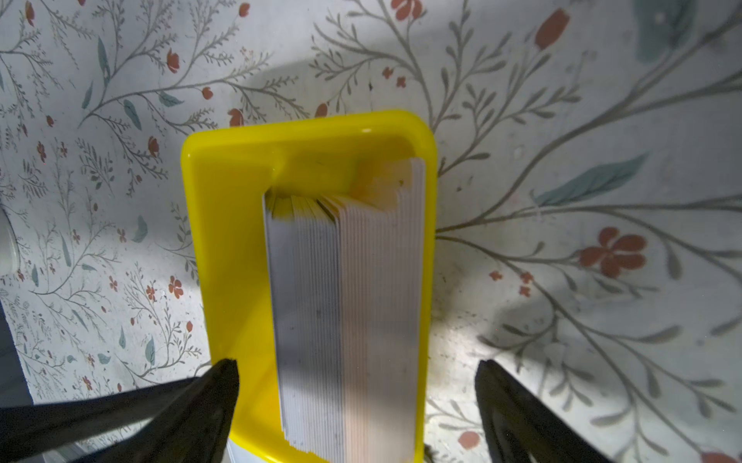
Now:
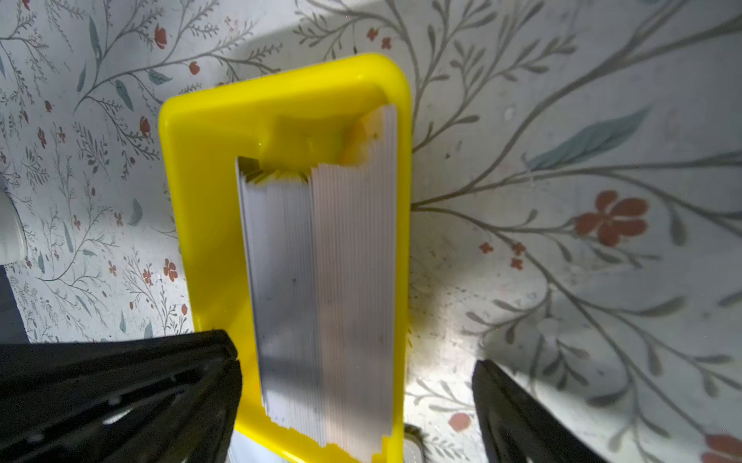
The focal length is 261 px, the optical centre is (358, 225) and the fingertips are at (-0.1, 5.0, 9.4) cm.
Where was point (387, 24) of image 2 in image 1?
[402, 64]
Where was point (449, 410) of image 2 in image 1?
[459, 428]
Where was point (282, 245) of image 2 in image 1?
[307, 279]
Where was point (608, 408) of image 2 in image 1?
[611, 428]
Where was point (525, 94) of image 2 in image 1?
[533, 136]
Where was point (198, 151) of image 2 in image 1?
[220, 182]
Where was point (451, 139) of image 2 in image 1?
[462, 174]
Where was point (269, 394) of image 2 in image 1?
[289, 419]
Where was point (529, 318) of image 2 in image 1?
[536, 342]
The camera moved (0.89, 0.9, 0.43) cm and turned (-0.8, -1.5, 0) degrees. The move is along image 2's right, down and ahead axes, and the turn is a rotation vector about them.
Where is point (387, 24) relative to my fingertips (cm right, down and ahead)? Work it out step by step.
Same point in image 1: (402, 64)
Lens distortion: small
With the camera's turn undone = (402, 64) rotated by (0.8, 1.5, 0) degrees = (409, 58)
Parallax in y = 58 - 24 = 34 px
Pixels from centre = 58 - 225 = -167 px
Depth = (focal length × move down - pixels from centre × move ahead) / parallax = (261 × 0.9 - (-167) × 0.43) / 34 = (234.9 - (-71.81)) / 34 = 306.71 / 34 = 9.0 cm
Right of the camera ≈ 1.0 cm
Down from the camera ≈ -6.6 cm
Offset = (right, down, depth) - fingertips = (1.0, -6.6, 9.0) - (-0.1, 5.0, 9.4) = (1.1, -11.6, -0.4) cm
Between the fingers? no
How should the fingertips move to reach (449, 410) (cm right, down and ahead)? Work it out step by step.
Same point in image 1: (459, 428)
Lens distortion: small
With the camera's turn undone = (459, 428) rotated by (0.8, 1.5, 0) degrees = (466, 424)
Parallax in x = 466 - 449 = 17 px
Pixels from centre = 466 - 358 = 108 px
Depth = (focal length × move right - pixels from centre × move ahead) / parallax = (261 × 0.89 - 108 × 0.43) / 17 = (232.29 - 46.44) / 17 = 185.85 / 17 = 10.9 cm
Right of the camera ≈ 3.8 cm
Down from the camera ≈ 7.3 cm
Offset = (right, down, depth) - fingertips = (3.8, 7.3, 10.9) - (-0.1, 5.0, 9.4) = (3.9, 2.3, 1.5) cm
Between the fingers? no
